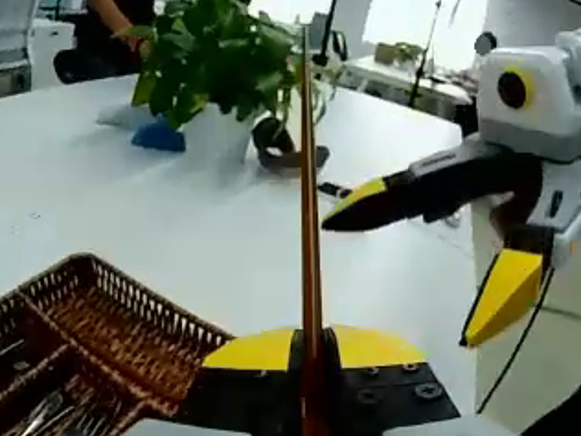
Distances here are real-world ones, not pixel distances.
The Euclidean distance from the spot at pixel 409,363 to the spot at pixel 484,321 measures 0.081 m.
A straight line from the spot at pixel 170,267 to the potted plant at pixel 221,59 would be 0.346 m long.
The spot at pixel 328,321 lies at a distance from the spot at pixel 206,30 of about 0.528 m.
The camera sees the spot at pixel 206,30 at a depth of 0.628 m.
